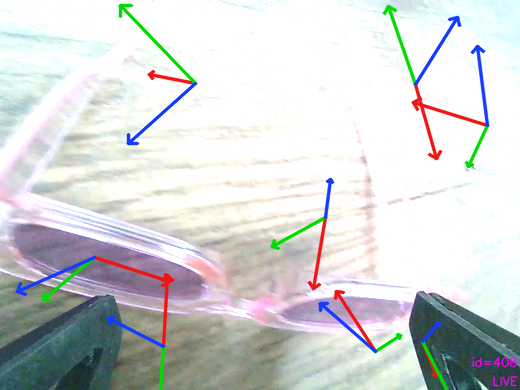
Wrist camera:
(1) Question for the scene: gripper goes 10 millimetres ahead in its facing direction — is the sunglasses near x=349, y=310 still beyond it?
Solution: yep
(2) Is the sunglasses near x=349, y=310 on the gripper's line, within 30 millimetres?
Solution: nope
